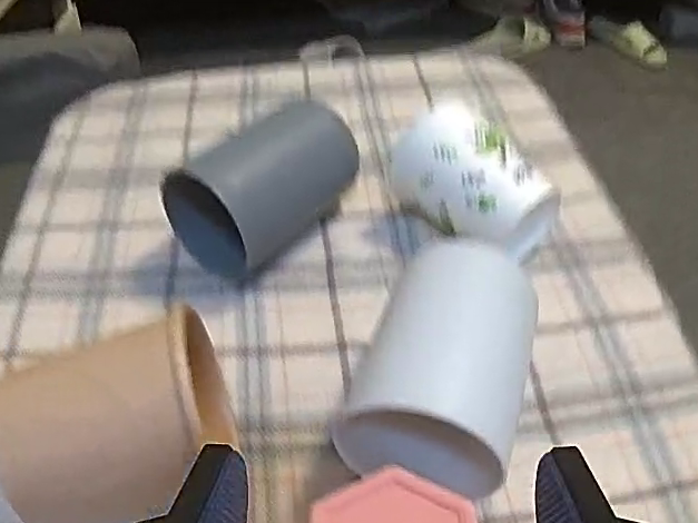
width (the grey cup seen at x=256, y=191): 0.066 m.
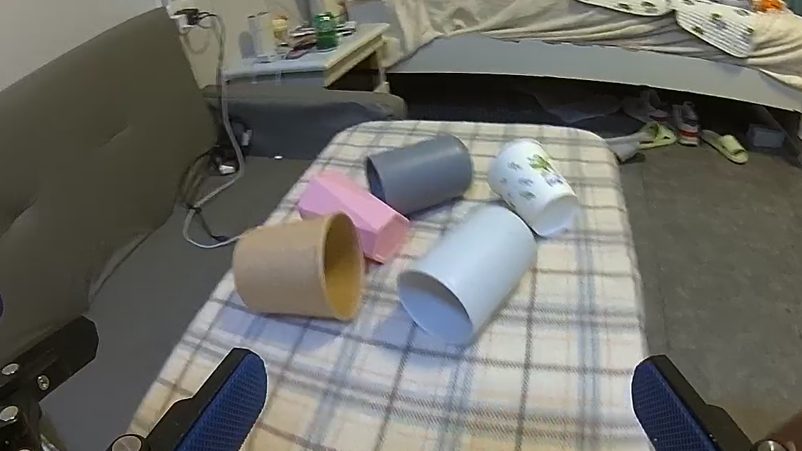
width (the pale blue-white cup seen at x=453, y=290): 0.067 m.
